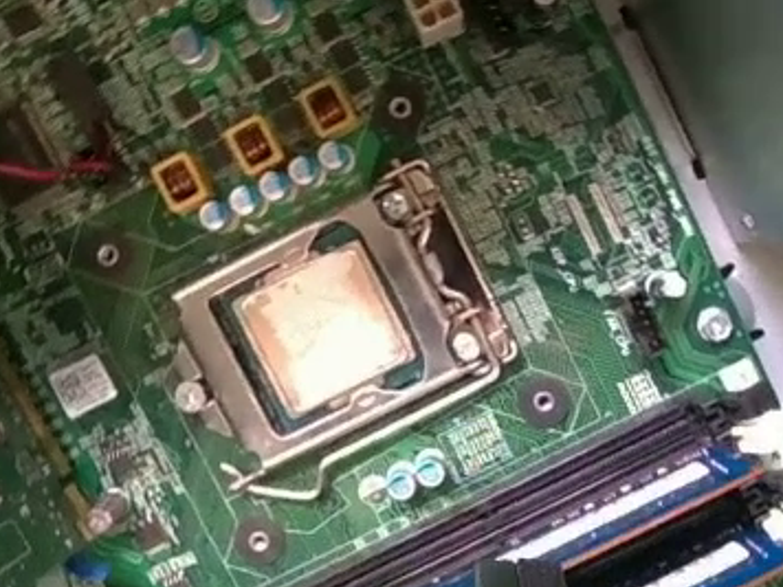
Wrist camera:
- Determine the physical width of the CPU socket seen at <355, 326>. Measure in cm. Reply in plain English.
- Around 5.1 cm, I'd say.
- So how long's the CPU socket seen at <355, 326> in cm? Reply in plain English.
- Best guess, 7.2 cm.
- I want to know how far the motherboard seen at <254, 282> is from the camera. Measure in cm. Reply in plain English.
- Maybe 19.6 cm.
- Report the depth value at the CPU socket seen at <355, 326>. Measure in cm. Reply in plain English.
- Around 19.7 cm.
